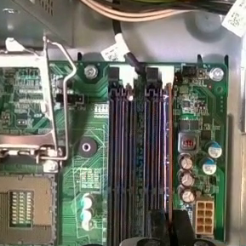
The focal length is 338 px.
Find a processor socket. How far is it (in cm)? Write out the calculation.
Location: (20, 206)
Edges: (21, 175), (21, 243)
Size in the image = 243 - 175 = 68 px
True size ~ 4.0 cm
Distance = focal length * true size / size in the image = 338 * 4.0 / 68 = 19.9 cm
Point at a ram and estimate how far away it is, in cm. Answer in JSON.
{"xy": [169, 164], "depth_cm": 18.4}
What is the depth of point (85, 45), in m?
0.205
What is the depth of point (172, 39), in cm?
20.5
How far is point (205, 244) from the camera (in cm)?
11.8
